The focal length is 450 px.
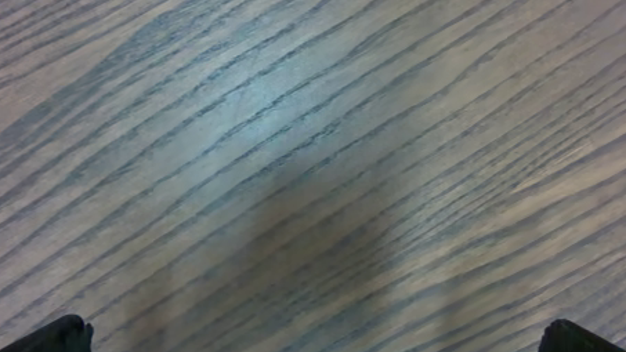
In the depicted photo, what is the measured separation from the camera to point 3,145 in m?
0.158

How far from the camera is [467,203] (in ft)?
0.548

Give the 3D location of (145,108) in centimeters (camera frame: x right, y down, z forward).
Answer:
(-5.9, -2.4, 16.1)

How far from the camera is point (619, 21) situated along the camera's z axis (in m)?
0.172

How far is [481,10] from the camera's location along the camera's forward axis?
0.169 meters

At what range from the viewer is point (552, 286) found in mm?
168

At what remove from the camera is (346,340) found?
16.4cm

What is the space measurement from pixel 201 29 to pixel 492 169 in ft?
0.392

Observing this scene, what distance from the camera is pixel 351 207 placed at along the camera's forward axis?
0.165 m

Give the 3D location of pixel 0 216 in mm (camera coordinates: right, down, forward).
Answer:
(-109, 14, 158)

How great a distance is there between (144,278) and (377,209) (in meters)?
0.087

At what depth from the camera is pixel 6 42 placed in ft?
0.522

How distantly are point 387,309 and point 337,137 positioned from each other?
6.6cm

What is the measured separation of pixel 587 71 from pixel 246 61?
131 mm

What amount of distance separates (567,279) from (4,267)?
205mm

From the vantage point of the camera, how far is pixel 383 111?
16.6cm

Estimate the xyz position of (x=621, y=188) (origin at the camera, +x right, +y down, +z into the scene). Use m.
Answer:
(0.121, 0.005, 0.170)

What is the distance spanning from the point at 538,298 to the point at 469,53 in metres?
0.097
